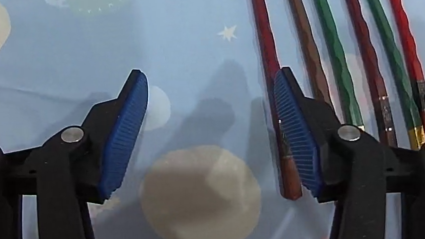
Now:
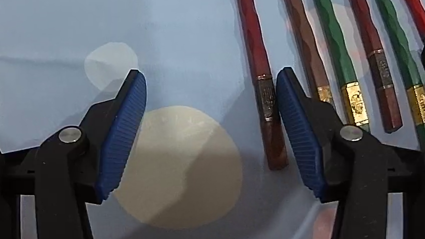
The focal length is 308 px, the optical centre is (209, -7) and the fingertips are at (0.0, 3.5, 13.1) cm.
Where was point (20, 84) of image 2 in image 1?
[55, 120]
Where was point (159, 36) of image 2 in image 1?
[188, 81]
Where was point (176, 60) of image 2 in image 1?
[202, 103]
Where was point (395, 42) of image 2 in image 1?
[400, 87]
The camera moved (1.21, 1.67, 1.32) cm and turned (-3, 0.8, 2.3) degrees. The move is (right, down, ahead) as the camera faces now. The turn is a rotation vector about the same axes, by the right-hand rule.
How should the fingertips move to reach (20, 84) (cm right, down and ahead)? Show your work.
In image 1: (55, 120)
Lens distortion: too large to triangulate
Estimated depth ≈ 12.0 cm
Right of the camera ≈ -8.8 cm
Down from the camera ≈ 4.3 cm
From the fingertips = (right, down, depth) − fingertips = (-8.8, 4.3, 12.0) − (0.0, 3.5, 13.1) = (-8.8, 0.8, -1.1) cm
Would the fingertips close on that exact spot? no
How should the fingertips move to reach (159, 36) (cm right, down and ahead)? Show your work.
In image 1: (188, 81)
Lens distortion: small
Corrected for the turn = (188, 81) rotated by (3, -0.8, -2.3) degrees = (187, 65)
Shift in y = 65 − 36 = 29 px
Pixels from centre = 65 − (-7) = 72 px
Depth = (focal length × move down − pixels from centre × move ahead) / shift = (308 × 1.67 − 72 × 1.32) / 29 = (514.36 − 95.04) / 29 = 419.32 / 29 = 14.5 cm
Right of the camera = (x − centre x) × depth / focal length = (159 − 209) × 14.5 / 308 = -2.4 cm
Down from the camera = (y − centre y) × depth / focal length = (36 − (-7)) × 14.5 / 308 = 2.0 cm
From the fingertips = (right, down, depth) − fingertips = (-2.4, 2.0, 14.5) − (0.0, 3.5, 13.1) = (-2.4, -1.5, 1.4) cm
Would the fingertips close on that exact spot? no
